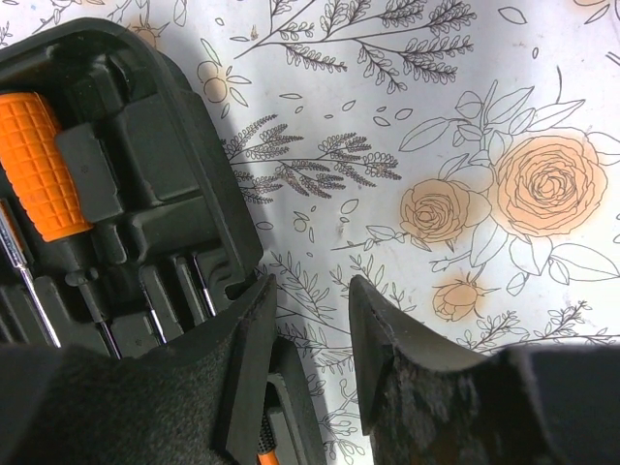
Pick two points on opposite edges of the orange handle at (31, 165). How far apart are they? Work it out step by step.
Actual span: about 2.4 cm
Endpoints: (7, 174), (61, 156)
Span in pixels = sqrt((61 - 7)^2 + (174 - 156)^2) = 57 px
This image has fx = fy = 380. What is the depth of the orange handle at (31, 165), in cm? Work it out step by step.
Distance from the camera = focal length * actual span / span in pixels = 380 * 2.4 / 57 = 16.0 cm
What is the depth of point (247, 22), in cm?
14.9
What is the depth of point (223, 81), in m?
0.158
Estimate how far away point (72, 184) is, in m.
0.159
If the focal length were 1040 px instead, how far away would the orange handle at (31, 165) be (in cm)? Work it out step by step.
Distance from the camera = focal length * actual span / span in pixels = 1040 * 2.4 / 57 = 43.8 cm
